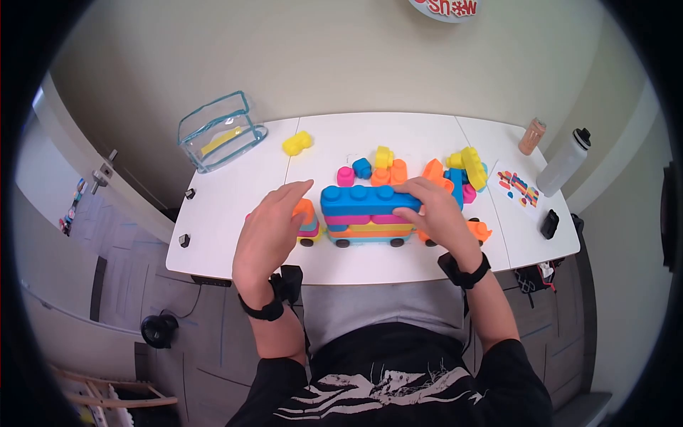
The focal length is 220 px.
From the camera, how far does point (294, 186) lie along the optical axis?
0.976ft

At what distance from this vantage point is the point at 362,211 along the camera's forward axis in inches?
14.83

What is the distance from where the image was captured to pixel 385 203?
0.361m

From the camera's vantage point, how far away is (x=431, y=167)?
536mm

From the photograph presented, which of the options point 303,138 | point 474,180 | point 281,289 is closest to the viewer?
point 281,289

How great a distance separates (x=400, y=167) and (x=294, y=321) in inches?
17.62

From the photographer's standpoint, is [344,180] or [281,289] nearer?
[281,289]

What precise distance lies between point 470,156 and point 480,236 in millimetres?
235

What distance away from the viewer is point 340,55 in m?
0.624

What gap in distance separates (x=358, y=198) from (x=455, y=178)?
0.318m

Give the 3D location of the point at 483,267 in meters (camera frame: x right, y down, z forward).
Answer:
(0.231, 0.084, 0.307)

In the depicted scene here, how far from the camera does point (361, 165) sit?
568 millimetres

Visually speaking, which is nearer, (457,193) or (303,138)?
(457,193)

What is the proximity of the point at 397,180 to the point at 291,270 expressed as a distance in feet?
1.167

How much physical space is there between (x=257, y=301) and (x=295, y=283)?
7.5 cm

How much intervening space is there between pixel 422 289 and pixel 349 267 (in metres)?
0.212

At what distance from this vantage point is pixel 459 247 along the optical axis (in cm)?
30.6

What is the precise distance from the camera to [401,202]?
0.362 m

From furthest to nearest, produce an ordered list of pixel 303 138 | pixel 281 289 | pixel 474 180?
pixel 303 138, pixel 474 180, pixel 281 289

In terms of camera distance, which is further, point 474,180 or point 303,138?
point 303,138

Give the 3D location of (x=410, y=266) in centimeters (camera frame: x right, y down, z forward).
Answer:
(14.6, 11.2, 47.5)

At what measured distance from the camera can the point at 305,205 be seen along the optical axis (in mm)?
402

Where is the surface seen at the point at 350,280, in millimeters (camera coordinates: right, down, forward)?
(9, 143, 479)
